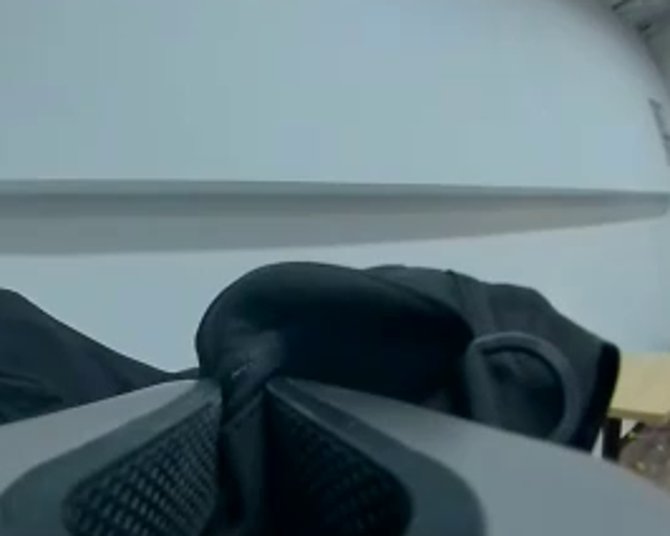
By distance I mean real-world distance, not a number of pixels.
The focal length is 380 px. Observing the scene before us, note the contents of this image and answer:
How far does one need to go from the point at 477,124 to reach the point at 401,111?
1.112ft

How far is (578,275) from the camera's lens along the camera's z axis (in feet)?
5.499

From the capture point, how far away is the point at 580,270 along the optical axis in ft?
5.547

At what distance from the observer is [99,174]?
27.15 inches

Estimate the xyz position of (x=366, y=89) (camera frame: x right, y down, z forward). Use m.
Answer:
(0.109, -0.521, 1.058)

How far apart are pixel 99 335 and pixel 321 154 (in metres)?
0.714

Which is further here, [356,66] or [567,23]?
[567,23]

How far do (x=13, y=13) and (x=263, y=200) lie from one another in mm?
839

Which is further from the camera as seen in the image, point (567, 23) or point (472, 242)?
point (567, 23)

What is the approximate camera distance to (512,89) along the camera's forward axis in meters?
1.418

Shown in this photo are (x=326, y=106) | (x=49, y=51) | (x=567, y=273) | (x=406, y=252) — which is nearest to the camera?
(x=49, y=51)

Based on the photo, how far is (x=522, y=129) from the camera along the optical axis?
4.612ft

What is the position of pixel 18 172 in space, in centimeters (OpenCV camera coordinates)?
(-65.8, -18.4, 60.4)

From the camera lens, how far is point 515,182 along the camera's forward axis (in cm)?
133.0

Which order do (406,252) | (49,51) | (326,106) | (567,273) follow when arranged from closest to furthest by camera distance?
(49,51) < (326,106) < (406,252) < (567,273)

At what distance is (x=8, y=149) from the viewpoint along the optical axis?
1.944 ft

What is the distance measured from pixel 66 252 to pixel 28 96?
38.5cm

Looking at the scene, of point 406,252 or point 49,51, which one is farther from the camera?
point 406,252

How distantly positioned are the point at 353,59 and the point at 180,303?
0.864 m

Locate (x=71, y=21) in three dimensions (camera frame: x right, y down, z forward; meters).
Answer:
(-0.633, -0.606, 0.663)

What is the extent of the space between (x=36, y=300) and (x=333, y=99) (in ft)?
3.070

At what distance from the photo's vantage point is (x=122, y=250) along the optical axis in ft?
2.698

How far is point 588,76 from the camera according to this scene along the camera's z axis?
1.806 m
